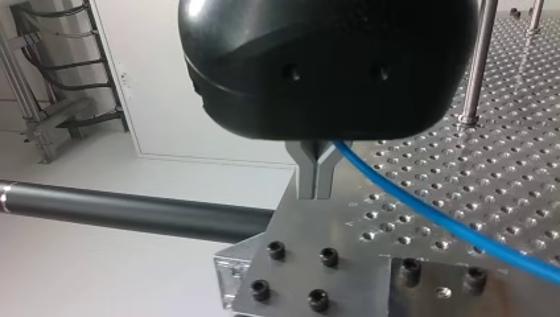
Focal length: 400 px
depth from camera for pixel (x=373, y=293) It's about 200 mm away.
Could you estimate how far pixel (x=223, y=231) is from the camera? Estimated at 307 mm.
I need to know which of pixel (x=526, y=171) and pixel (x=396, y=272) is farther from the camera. pixel (x=526, y=171)
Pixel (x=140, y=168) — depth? Roughly 1655 mm.
